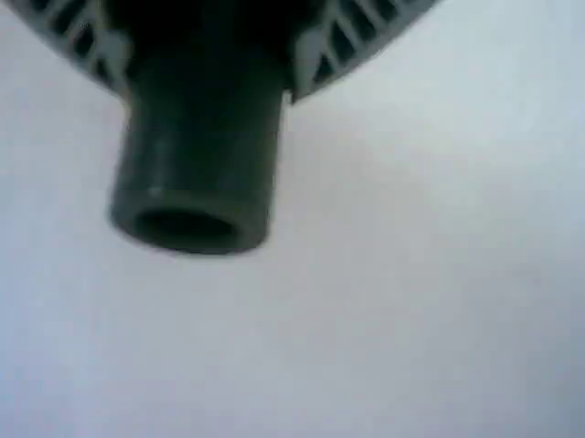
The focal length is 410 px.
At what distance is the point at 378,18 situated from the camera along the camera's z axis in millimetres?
73

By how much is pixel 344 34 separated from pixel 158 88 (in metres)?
0.035

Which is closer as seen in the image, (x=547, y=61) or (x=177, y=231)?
(x=177, y=231)

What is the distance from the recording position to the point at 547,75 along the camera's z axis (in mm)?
128

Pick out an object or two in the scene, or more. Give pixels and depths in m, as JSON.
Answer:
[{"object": "sleeve", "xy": [196, 174], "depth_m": 0.067}]

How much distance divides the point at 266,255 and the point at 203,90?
94 millimetres

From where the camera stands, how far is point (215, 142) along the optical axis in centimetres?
6.9

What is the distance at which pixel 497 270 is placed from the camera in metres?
0.148

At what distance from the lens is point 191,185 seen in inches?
2.62

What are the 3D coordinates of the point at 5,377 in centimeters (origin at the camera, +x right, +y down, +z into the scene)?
(-13.9, 7.4, 19.1)

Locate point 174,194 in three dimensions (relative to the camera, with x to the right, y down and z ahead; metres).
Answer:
(-0.021, -0.004, 0.067)

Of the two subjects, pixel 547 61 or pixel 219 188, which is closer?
pixel 219 188

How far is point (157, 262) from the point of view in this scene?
164 mm

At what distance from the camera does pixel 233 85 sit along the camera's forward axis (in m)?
0.072

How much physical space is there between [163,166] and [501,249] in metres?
0.123

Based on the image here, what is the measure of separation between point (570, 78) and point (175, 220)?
0.126 meters

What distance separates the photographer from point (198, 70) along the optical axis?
0.070 metres
